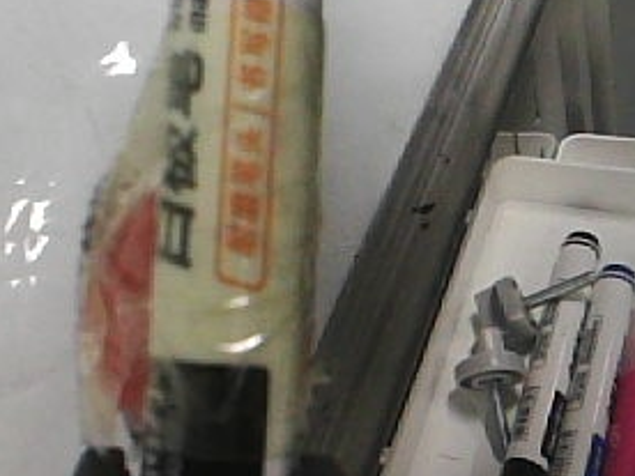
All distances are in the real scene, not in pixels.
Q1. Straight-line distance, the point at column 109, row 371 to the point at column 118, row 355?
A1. Best guess: 0.3 centimeters.

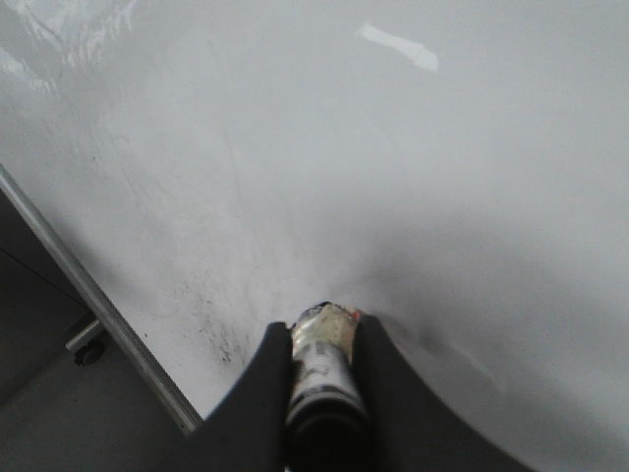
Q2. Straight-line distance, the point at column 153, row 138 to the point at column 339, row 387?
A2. Best guess: 21.7 centimeters.

